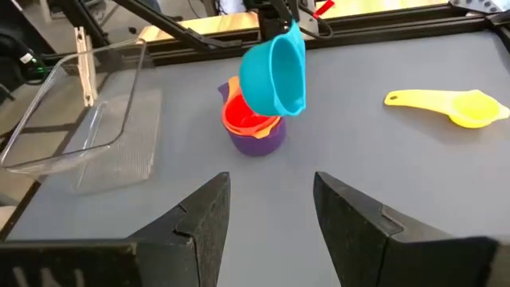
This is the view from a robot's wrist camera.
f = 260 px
Which way should the end effector shift to line up with the purple cup @ (253, 147), left or right? Answer in JSON. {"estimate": "left"}
Which way should the end effector shift to line up with the yellow handle @ (429, 100), left or right? Answer in JSON. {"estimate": "right"}
how far do the fingers have to go forward to get to the purple cup @ (253, 147)
In cm, please. Answer in JSON. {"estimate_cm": 22.2}
How far ahead, along the approach direction, is the yellow handle @ (429, 100) from the gripper fingers? In cm, please. Answer in JSON. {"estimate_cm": 24.8}
